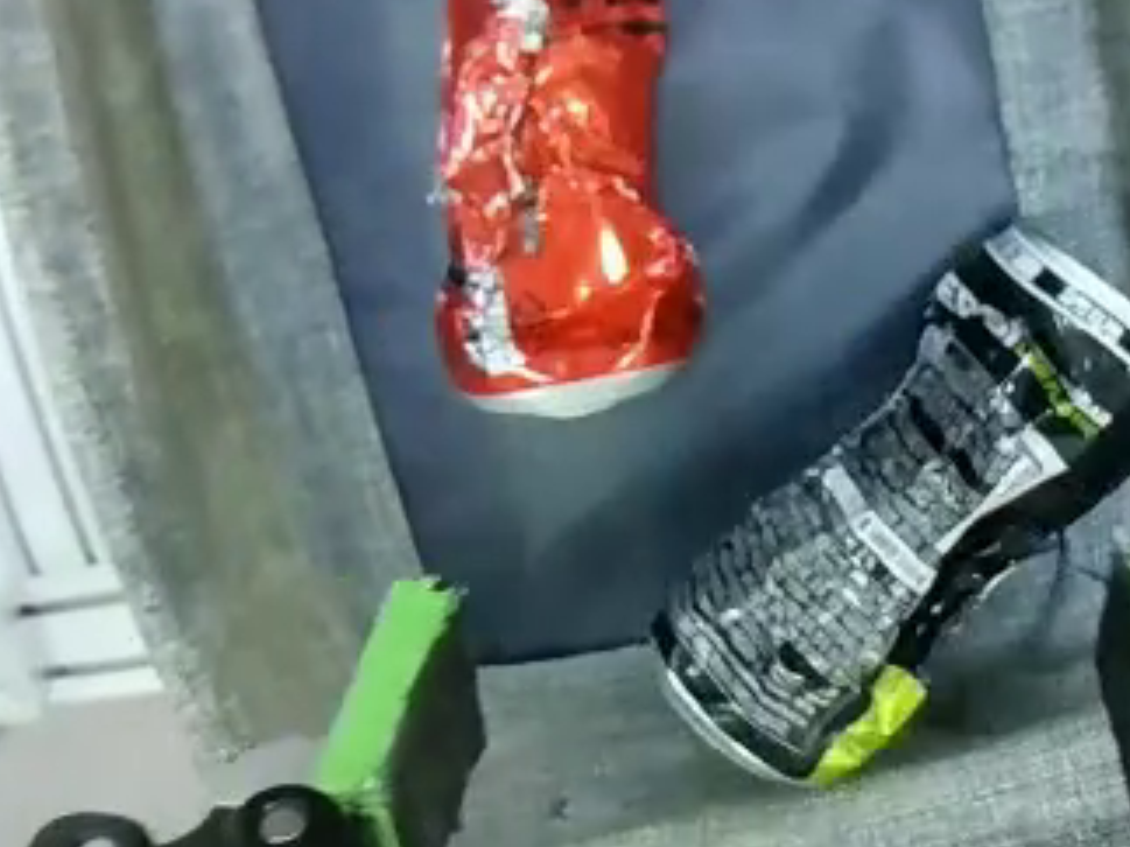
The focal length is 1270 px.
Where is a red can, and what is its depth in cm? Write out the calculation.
Position in the image: (551, 92)
Edges: (442, 104), (655, 101)
Size in the image = √((655 − 442)² + (104 − 101)²) = 213 px
Physical size ≈ 4.1 cm
Distance = focal length × physical size / size in the image = 1270 × 4.1 / 213 = 24.4 cm
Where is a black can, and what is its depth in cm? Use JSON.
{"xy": [925, 509], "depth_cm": 26.4}
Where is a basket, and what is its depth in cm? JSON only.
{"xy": [50, 106], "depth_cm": 20.9}
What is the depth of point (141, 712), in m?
0.49
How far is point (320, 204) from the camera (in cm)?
28.5
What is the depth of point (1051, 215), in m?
0.29
